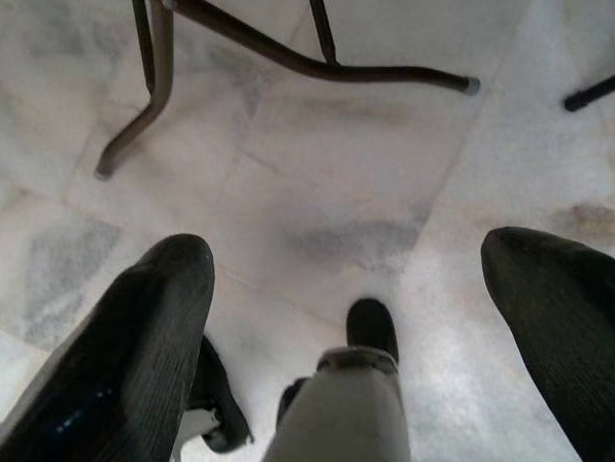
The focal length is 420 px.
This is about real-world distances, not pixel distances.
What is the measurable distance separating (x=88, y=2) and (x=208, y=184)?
19.00 inches

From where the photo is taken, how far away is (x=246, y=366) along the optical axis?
64.4 cm

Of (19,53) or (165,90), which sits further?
(19,53)

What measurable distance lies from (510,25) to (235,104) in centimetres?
44.7

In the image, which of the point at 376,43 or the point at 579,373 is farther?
the point at 376,43

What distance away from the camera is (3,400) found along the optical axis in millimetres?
722

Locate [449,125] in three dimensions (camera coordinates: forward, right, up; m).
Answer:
(0.627, 0.216, 0.160)

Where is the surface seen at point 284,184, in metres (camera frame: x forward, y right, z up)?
(0.661, -0.036, 0.074)

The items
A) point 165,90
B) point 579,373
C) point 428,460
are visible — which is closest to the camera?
point 579,373

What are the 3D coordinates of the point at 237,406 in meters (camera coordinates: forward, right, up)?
(0.637, -0.108, -0.270)

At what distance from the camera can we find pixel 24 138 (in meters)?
0.790

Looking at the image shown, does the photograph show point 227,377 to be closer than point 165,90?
No

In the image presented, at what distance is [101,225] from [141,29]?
1.086 ft

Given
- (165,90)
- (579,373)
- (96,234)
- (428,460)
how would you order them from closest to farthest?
(579,373) < (165,90) < (428,460) < (96,234)

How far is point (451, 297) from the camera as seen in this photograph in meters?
0.603

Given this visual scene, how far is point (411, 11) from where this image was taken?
2.144 ft

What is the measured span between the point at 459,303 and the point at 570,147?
27.8 cm

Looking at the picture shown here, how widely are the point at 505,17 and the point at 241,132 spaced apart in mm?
448

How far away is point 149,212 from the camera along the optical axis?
700 millimetres

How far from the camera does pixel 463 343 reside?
1.951ft

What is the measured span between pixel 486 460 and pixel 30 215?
0.848 meters

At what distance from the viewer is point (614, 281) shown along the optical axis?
6.6 cm

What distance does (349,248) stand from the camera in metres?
0.634
